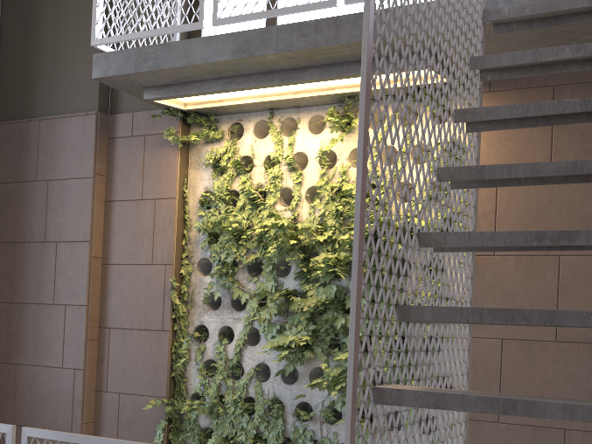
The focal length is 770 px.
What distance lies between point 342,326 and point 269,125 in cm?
159

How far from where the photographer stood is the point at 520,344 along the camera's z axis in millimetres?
4425

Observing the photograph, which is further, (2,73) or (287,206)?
(2,73)

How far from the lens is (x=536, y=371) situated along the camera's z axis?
4352mm

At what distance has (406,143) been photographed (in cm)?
292

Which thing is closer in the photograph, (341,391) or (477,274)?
(477,274)

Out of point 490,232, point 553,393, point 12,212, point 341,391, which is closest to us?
point 490,232

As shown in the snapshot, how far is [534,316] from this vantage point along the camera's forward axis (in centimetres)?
254

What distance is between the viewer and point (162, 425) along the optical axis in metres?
5.66

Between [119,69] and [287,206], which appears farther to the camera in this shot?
[287,206]

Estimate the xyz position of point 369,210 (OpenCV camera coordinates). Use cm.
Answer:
(25, -4, 262)

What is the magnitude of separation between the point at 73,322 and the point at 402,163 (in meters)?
3.99

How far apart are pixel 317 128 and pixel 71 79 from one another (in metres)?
2.14

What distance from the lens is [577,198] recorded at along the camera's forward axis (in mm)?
4396

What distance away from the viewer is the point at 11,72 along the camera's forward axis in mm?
6809

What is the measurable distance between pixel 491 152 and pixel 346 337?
1.55 m

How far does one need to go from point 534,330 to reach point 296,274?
178 centimetres

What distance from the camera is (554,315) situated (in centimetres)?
251

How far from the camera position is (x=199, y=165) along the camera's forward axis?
600cm

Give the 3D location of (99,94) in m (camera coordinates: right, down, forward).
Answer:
(-1.54, -0.98, 6.29)

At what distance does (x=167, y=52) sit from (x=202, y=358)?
2.21m

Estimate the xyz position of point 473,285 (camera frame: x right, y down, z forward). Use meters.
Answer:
(0.86, 0.30, 3.65)

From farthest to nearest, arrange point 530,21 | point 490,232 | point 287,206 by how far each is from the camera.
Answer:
1. point 287,206
2. point 530,21
3. point 490,232
